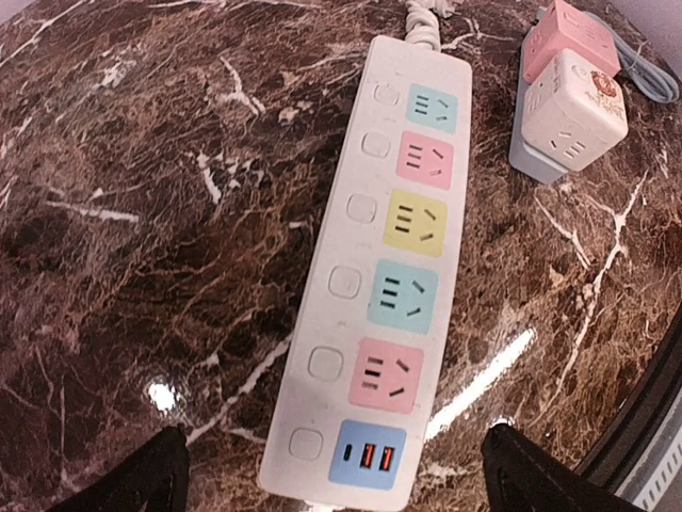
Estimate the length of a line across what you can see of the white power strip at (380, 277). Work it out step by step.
Actual span ≈ 7.7 cm
Edge pixels: (312, 260), (452, 295)
Span in the image = sqrt((452 - 312)^2 + (295 - 260)^2) = 144 px
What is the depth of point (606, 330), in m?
0.224
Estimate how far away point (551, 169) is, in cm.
22.7
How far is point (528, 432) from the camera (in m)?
0.199
